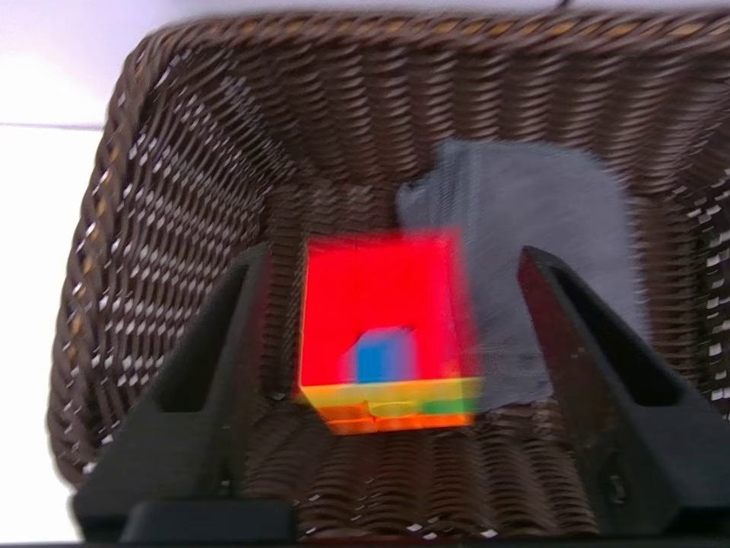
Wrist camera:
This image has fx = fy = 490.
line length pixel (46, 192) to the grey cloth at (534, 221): 33 cm.
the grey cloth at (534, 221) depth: 22 cm.
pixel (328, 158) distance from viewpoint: 28 cm.
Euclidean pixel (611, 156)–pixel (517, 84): 7 cm.
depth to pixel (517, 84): 20 cm.
